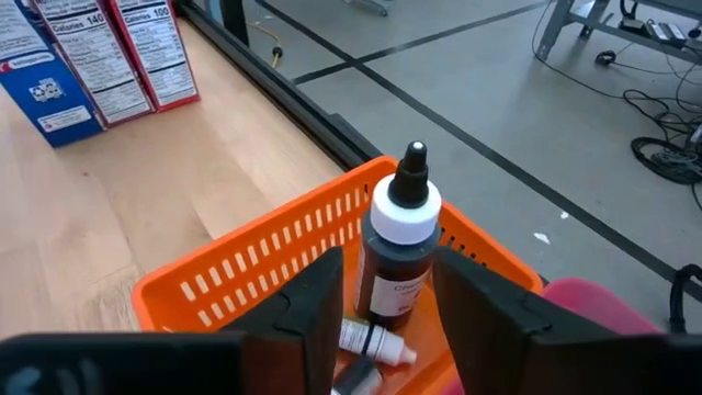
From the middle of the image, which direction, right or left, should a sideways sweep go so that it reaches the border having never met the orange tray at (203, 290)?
right

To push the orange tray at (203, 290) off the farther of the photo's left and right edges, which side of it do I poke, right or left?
left

